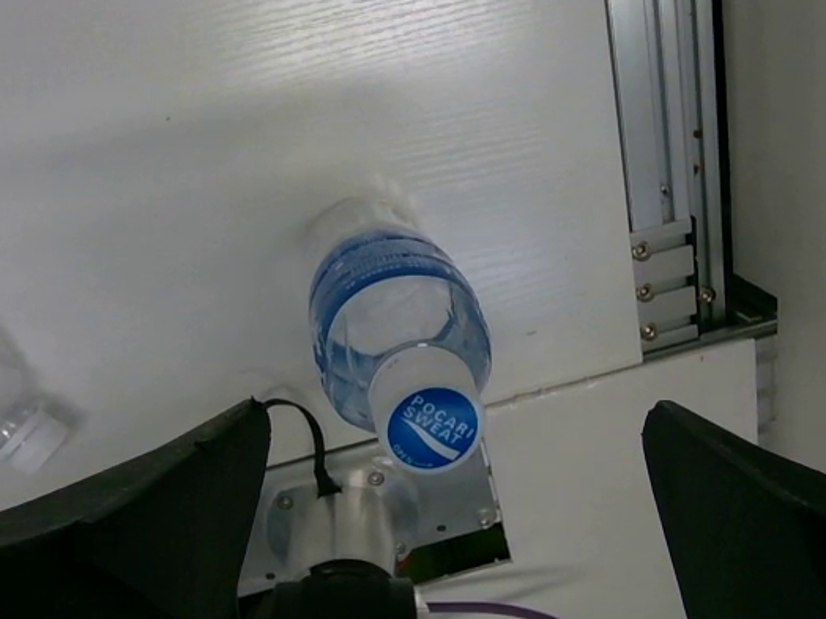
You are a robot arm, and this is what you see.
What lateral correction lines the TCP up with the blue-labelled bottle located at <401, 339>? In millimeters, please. Estimate: 17 millimeters to the left.
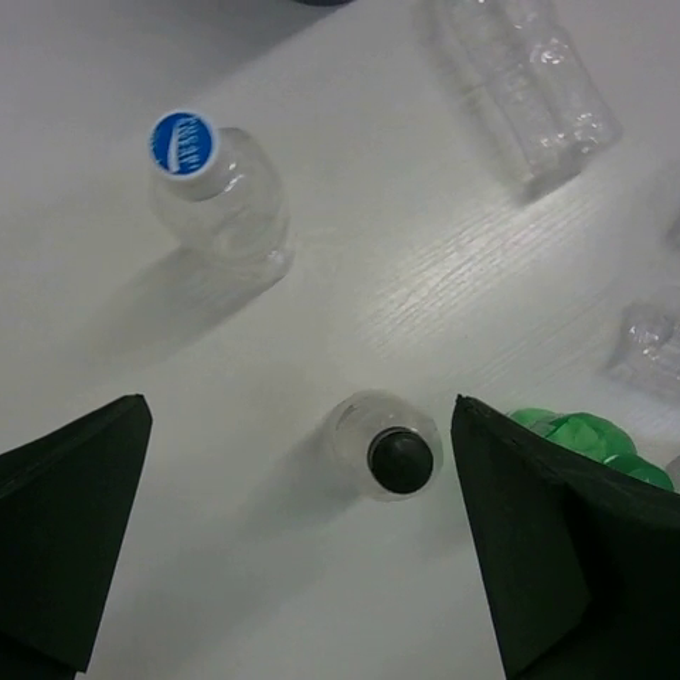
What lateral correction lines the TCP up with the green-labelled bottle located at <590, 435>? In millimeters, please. Estimate: 157 millimeters to the right.
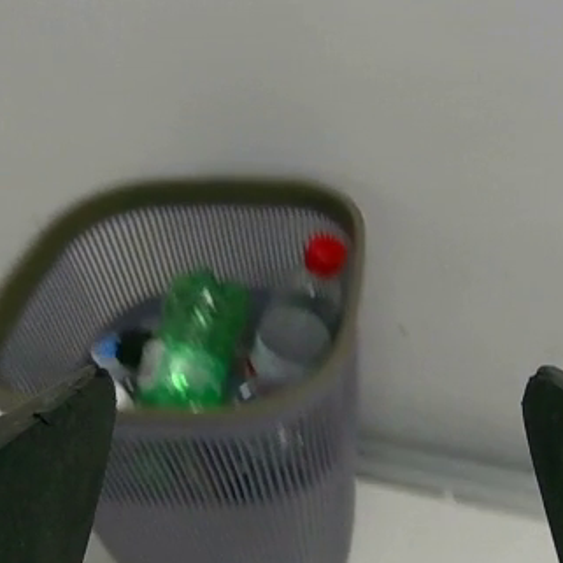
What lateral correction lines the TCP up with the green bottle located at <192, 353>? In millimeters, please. Estimate: 92 millimeters to the left.
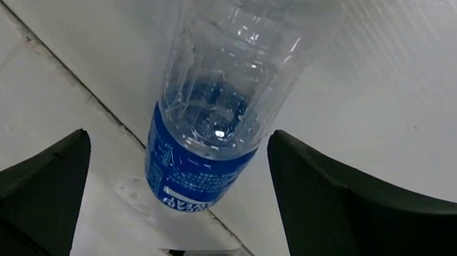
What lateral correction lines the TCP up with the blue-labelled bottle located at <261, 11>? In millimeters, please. Estimate: 44 millimeters to the right.
